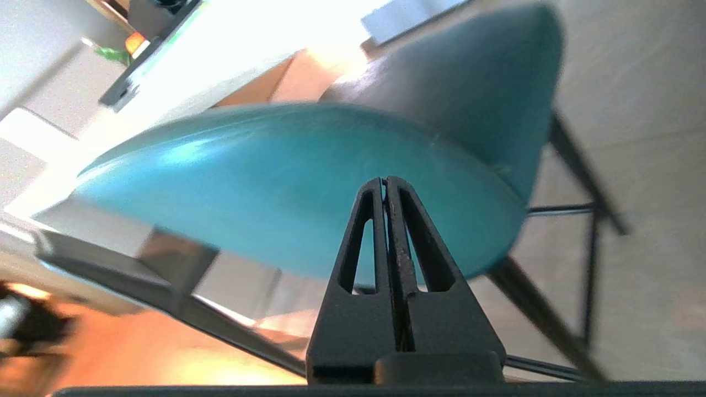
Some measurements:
Please estimate how far the surface at (254, 302) lies from the surface at (684, 43).
Roughly 1.637m
Depth to the surface at (685, 89), please.
Roughly 0.868m
How far into the scene is the surface at (175, 375), counting from the camera?
Roughly 1.522m
Does the camera see the surface at (254, 302) from a shorter distance than the surface at (695, 215)? True or false?
False
camera distance: the surface at (684, 43) less than the surface at (210, 365)? True or false?
True
How far does the camera sit from the surface at (530, 305)?
Roughly 0.456m
From the surface at (530, 305), how far is the surface at (685, 89)?
Roughly 0.835m
